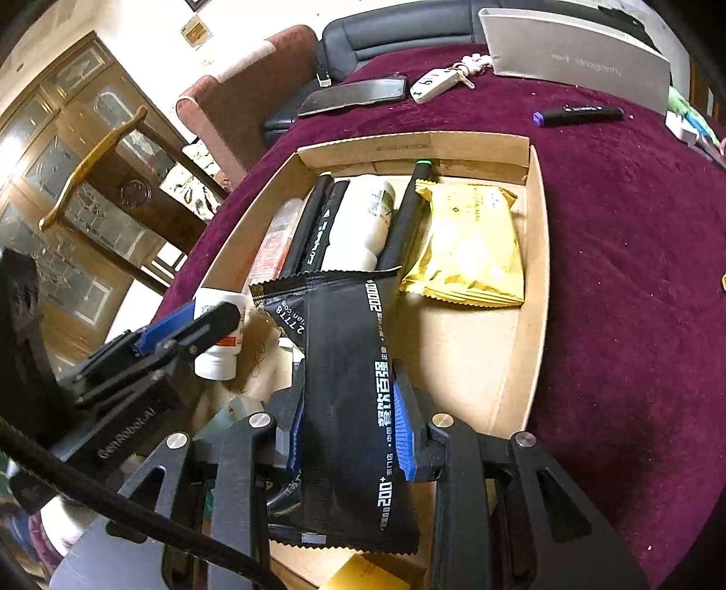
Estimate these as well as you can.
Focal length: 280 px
Q1. Could you work out the distance between point (183, 296) and the black snack packet at (354, 386)? Answer in a sentence.
A1. That's roughly 22.4 centimeters.

Q2. Tell me whether the black snack packet at (354, 386) is closer to the camera than point (471, 82). True or false?
A2. True.

Q3. Can you tell how far point (264, 420) is from the camera? Tell me briefly.
A3. Maybe 7.8 centimeters.

Q4. Is point (429, 361) set back farther from the camera than point (183, 296)? True or false?
A4. False.

